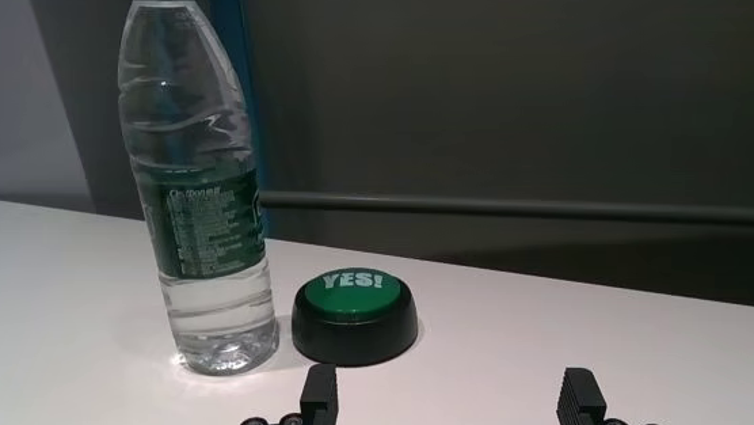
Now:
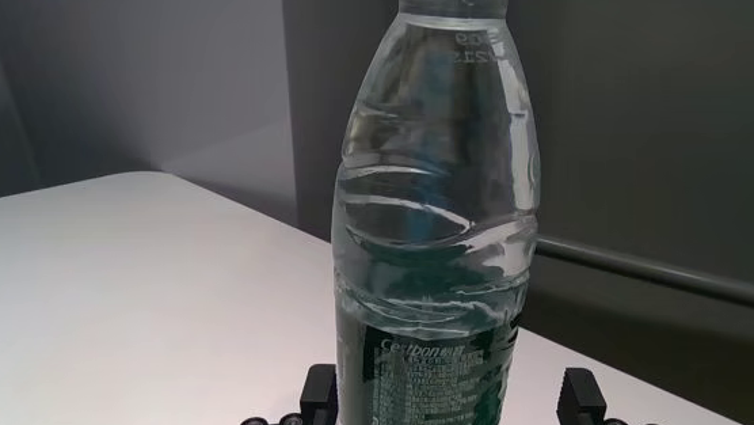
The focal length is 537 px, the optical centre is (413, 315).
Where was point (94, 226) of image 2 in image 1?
out of view
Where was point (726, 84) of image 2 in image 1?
[412, 53]
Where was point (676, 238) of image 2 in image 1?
[411, 180]
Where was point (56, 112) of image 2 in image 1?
out of view
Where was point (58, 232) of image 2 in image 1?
out of view
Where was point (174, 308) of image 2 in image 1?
out of view
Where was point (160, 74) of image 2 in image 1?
out of view
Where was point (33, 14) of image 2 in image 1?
out of view
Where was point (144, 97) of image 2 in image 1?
out of view
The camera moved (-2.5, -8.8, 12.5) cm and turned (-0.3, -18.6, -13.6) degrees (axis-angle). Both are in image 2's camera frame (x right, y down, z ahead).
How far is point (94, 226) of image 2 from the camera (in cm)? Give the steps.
Match in image 1: out of view, so can't triangulate
Depth by eye ≈ 52.4 cm
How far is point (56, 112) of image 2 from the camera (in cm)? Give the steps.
Match in image 1: out of view, so can't triangulate
Depth by eye ≈ 76.7 cm
